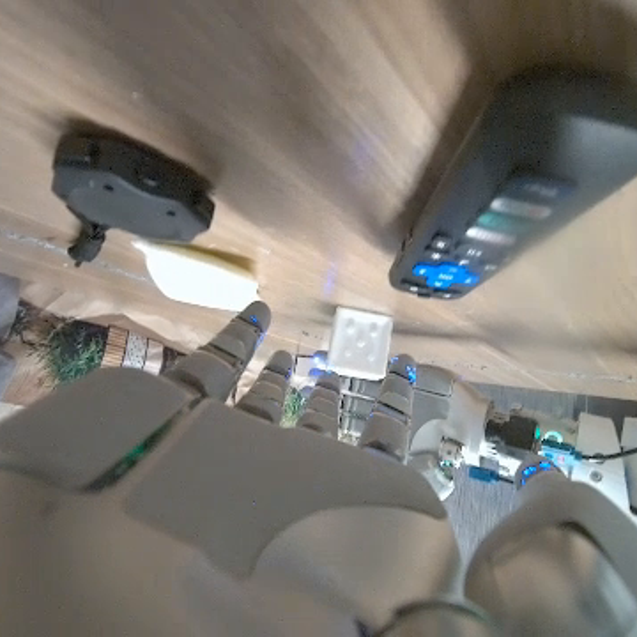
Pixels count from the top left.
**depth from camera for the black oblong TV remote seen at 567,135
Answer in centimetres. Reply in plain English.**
The camera sees the black oblong TV remote seen at 567,135 at a depth of 8.7 centimetres.

